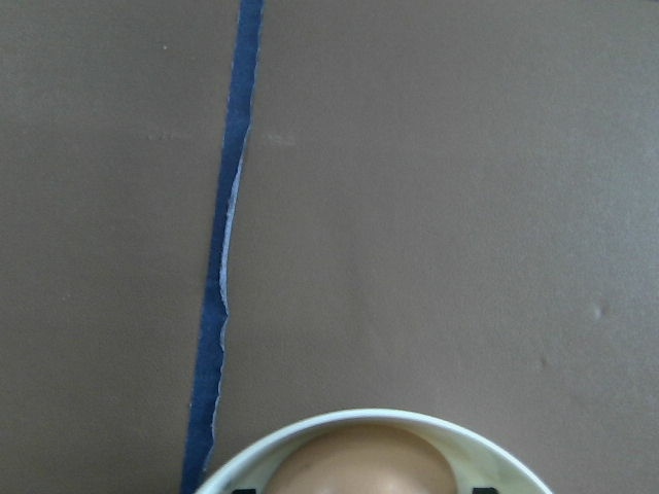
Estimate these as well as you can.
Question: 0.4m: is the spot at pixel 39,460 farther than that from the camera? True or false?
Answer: False

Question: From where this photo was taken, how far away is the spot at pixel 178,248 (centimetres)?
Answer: 18.1cm

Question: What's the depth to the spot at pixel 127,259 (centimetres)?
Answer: 18.0cm

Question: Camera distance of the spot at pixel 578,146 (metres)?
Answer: 0.189m

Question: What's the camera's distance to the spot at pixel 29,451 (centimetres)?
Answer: 16.9cm

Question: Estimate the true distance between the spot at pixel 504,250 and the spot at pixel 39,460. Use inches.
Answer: 7.3in

